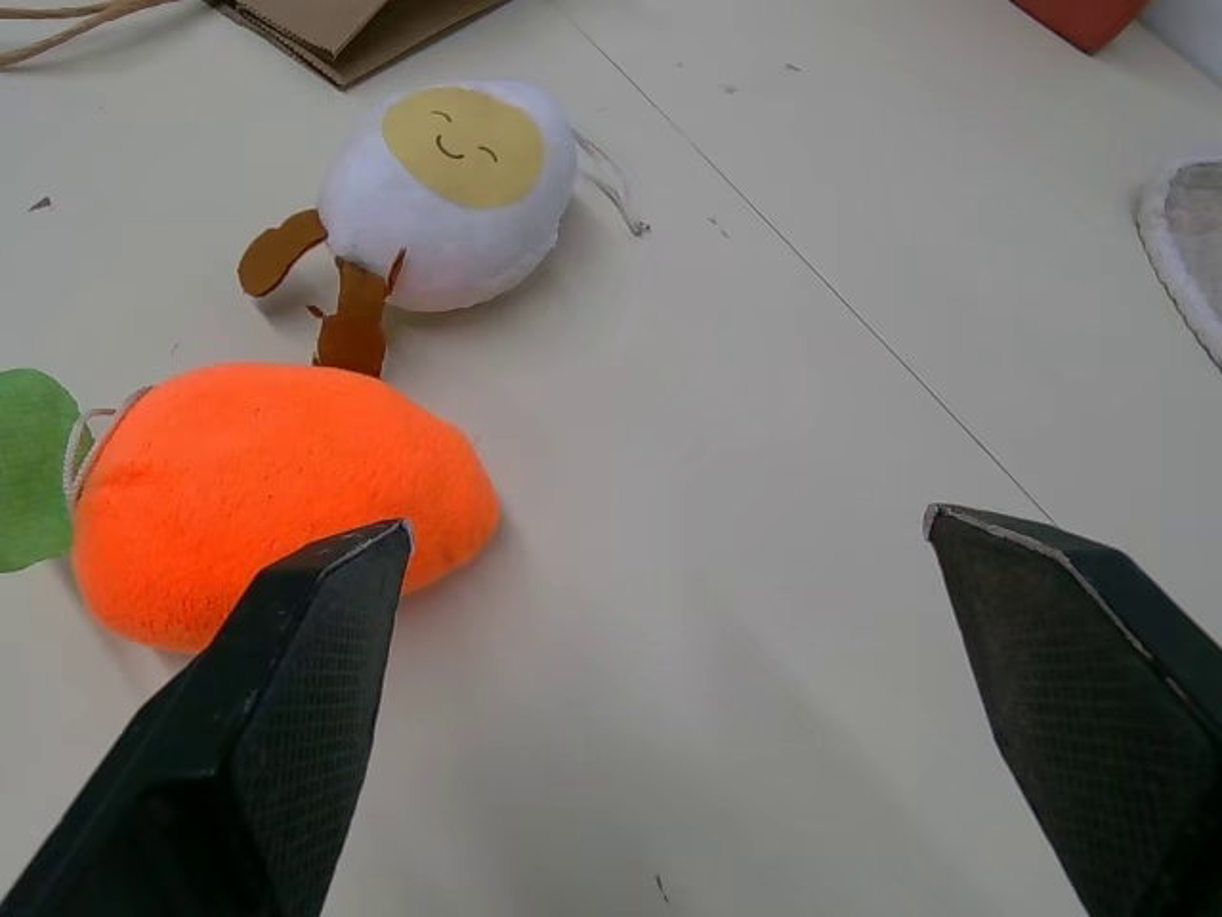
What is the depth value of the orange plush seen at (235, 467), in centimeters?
Close to 15.8 centimeters.

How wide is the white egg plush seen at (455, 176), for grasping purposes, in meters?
Somewhere near 0.065 meters.

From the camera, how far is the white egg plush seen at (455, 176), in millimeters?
220 millimeters.

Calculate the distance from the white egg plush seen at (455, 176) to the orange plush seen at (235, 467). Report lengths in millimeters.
roughly 111 millimeters

